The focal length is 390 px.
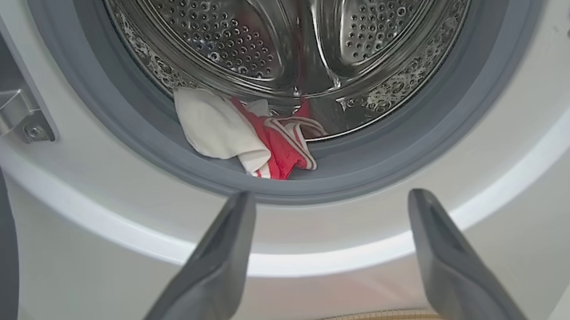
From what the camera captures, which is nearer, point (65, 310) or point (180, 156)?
point (180, 156)

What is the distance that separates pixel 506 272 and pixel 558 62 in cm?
23.6

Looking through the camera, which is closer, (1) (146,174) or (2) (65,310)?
(1) (146,174)

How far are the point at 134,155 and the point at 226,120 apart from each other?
78mm

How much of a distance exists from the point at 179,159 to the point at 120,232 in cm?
8.9

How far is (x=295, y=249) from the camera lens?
378 mm

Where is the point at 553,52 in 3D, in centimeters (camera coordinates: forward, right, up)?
(26.2, 19.3, 7.8)

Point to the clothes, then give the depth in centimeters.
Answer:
(249, 135), 32.6 centimeters

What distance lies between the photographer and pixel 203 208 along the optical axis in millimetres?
354

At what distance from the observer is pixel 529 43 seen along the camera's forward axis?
0.260 m

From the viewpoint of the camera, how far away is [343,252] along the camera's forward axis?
37.9 centimetres

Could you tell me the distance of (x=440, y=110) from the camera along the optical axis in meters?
0.303

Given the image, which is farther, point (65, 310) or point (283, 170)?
point (65, 310)

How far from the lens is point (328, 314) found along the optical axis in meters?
0.431

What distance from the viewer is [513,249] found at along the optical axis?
382mm

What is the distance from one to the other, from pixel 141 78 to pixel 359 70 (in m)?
0.419

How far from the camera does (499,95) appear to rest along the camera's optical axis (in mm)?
288

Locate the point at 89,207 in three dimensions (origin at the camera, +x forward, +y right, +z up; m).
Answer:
(0.339, -0.159, -0.040)
